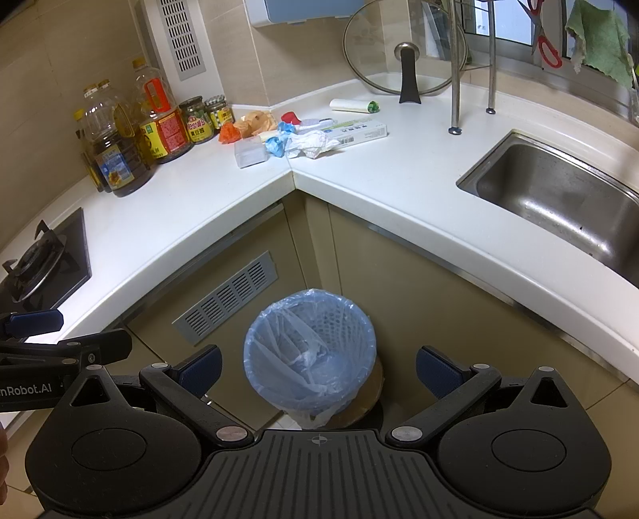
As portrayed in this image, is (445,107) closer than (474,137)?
No

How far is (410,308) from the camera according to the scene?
19.33 inches

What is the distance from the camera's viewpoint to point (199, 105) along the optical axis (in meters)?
0.626

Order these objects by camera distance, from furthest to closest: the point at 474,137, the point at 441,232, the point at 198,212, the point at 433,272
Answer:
the point at 474,137
the point at 198,212
the point at 433,272
the point at 441,232

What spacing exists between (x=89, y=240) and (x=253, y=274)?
14.39 inches

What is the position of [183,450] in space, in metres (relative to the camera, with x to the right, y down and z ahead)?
(-0.027, 0.035, 0.048)

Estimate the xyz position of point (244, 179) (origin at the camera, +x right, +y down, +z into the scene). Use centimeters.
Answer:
(-12.6, -16.8, 48.7)

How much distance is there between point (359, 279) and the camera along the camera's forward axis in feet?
1.889

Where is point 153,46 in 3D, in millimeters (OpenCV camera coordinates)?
(-422, -592, 504)

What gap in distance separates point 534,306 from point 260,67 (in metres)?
0.674

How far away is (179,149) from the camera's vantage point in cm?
64.7

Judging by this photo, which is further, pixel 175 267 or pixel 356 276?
pixel 356 276

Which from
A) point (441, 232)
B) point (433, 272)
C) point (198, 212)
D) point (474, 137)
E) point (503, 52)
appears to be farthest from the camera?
point (503, 52)

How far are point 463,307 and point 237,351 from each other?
47.2 cm

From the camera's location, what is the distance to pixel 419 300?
456 millimetres

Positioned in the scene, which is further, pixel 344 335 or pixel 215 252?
pixel 344 335

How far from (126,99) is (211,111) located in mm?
240

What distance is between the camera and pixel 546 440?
0.143 ft

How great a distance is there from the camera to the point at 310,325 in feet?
2.084

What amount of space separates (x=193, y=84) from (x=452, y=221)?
2.441 ft

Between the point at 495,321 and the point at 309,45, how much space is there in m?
0.718

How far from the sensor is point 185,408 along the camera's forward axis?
65 mm

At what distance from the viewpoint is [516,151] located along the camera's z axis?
0.516 m
